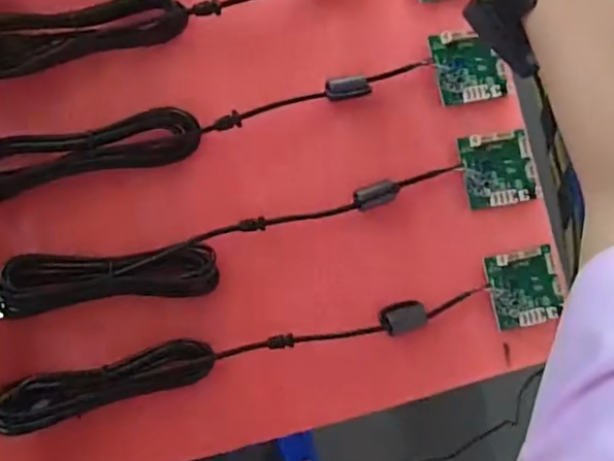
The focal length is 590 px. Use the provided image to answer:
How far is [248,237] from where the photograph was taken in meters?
0.43

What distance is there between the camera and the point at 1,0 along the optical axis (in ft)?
1.27

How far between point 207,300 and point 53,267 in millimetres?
108

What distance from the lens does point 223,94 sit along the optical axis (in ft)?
1.41

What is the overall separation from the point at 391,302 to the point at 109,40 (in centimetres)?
27.7

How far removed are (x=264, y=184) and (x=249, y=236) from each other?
1.60 inches

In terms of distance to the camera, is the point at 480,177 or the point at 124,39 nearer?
the point at 124,39

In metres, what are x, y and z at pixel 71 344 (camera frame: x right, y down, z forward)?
(-0.167, 0.081, 0.411)

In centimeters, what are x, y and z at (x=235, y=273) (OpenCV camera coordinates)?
(-5.3, 3.2, 43.2)

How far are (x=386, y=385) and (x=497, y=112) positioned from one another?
0.757ft

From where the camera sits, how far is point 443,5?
0.47 metres

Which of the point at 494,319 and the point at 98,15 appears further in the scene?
the point at 494,319

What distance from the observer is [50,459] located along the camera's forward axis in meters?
0.41

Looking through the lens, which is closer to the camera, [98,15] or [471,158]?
[98,15]

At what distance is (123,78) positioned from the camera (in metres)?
0.42

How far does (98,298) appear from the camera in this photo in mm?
407

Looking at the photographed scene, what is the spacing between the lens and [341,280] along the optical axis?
440mm

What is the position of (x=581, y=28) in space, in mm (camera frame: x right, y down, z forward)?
(166, -122, 359)

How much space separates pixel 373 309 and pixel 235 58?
0.698ft

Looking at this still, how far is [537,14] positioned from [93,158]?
0.31 m

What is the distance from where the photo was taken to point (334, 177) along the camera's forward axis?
0.44m
